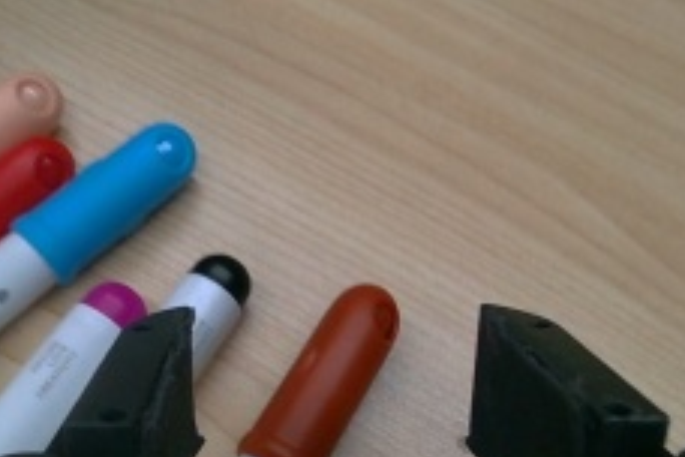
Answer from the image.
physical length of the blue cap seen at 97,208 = 2 inches
